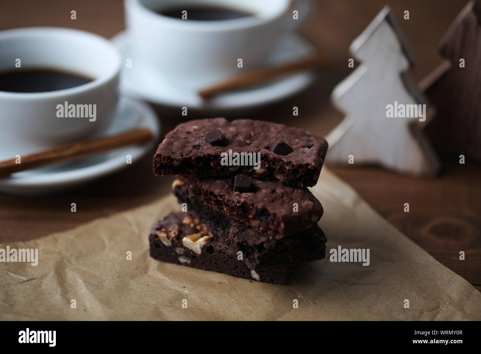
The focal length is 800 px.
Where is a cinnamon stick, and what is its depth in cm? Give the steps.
Location: (261, 75)
Edge pixels: (198, 93), (325, 59)
Size in the image = sqrt((325 - 198)^2 + (93 - 59)^2) = 131 px
Physical size: about 9.5 cm
Depth = focal length * physical size / size in the image = 800 * 9.5 / 131 = 58.0 cm
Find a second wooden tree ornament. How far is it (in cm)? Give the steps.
Location: (382, 106)
Edge pixels: (376, 16), (387, 168)
Size in the image = sqrt((387 - 376)^2 + (168 - 16)^2) = 152 px
Physical size: about 9.9 cm
Depth = focal length * physical size / size in the image = 800 * 9.9 / 152 = 52.1 cm
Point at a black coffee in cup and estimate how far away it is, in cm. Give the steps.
Location: (204, 12)
Edge pixels: (156, 11), (253, 14)
Size in the image = sqrt((253 - 156)^2 + (14 - 11)^2) = 97 px
Physical size: about 7.3 cm
Depth = focal length * physical size / size in the image = 800 * 7.3 / 97 = 60.2 cm
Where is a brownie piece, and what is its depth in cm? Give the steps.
Location: (241, 138)
Edge pixels: (159, 147), (325, 154)
Size in the image = sqrt((325 - 159)^2 + (154 - 147)^2) = 166 px
Physical size: about 9.1 cm
Depth = focal length * physical size / size in the image = 800 * 9.1 / 166 = 43.9 cm
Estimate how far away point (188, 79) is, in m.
0.580
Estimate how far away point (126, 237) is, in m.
0.470
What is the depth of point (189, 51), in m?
0.557
